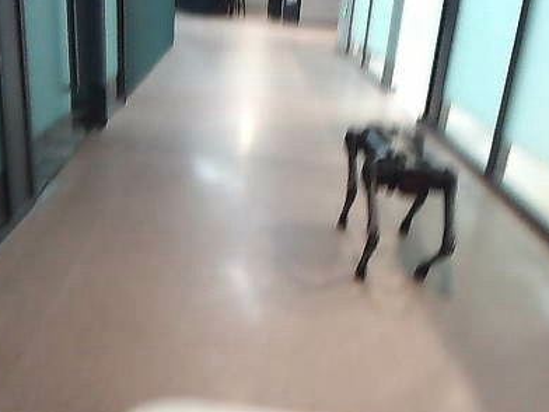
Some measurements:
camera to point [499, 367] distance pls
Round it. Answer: 169 cm
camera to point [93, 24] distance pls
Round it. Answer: 302 cm
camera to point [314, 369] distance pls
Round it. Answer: 160 cm
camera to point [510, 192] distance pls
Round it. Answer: 275 cm
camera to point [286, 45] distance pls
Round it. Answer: 538 cm
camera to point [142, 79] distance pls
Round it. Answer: 432 cm
